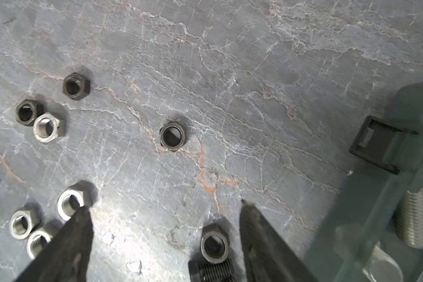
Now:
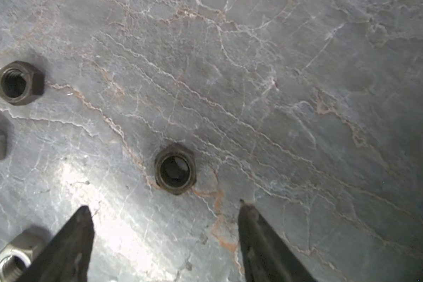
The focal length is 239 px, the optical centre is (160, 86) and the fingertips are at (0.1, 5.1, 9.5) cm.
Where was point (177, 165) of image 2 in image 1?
[172, 133]
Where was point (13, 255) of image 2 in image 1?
[71, 194]
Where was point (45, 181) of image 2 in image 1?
[90, 150]
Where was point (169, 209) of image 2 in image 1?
[170, 165]
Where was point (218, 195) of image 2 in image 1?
[201, 155]
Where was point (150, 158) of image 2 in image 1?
[157, 132]
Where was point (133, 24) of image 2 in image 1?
[146, 48]
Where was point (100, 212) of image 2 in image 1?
[125, 169]
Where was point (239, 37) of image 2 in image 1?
[212, 53]
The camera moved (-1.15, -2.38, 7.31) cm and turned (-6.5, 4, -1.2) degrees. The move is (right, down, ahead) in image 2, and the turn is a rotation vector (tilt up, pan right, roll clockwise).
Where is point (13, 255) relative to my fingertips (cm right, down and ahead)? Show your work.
Same point in image 1: (71, 194)
Lens distortion: small
Corrected for the turn = (71, 194) rotated by (6.5, -4, 1.2) degrees = (54, 163)
Shift in y = 163 - 255 = -92 px
Pixels from centre = 163 - 86 = 77 px
Depth = (focal length * move down - pixels from centre * move ahead) / shift = (239 * (-2.38) - 77 * 7.31) / (-92) = (-568.82 - 562.87) / (-92) = -1131.69 / (-92) = 12.3 cm
Right of the camera: about -7.6 cm
Down from the camera: about 8.1 cm
From the fingertips = (right, down, depth) - fingertips = (-7.6, 8.1, 12.3) - (0.1, 5.1, 9.5) = (-7.7, 3.0, 2.8) cm
Would closing now pinch that exact spot? no
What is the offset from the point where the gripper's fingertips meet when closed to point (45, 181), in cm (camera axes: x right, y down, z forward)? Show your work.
Same point in image 1: (90, 150)
Lens distortion: small
Corrected for the turn = (90, 150) rotated by (6.5, -4, 1.2) degrees = (72, 121)
Shift in y = 121 - 181 = -60 px
Pixels from centre = 121 - 86 = 35 px
Depth = (focal length * move down - pixels from centre * move ahead) / shift = (239 * (-2.38) - 35 * 7.31) / (-60) = (-568.82 - 255.85) / (-60) = -824.67 / (-60) = 13.7 cm
Right of the camera: about -6.6 cm
Down from the camera: about 5.2 cm
From the fingertips = (right, down, depth) - fingertips = (-6.6, 5.2, 13.7) - (0.1, 5.1, 9.5) = (-6.7, 0.1, 4.2) cm
Would closing now pinch that exact spot? no
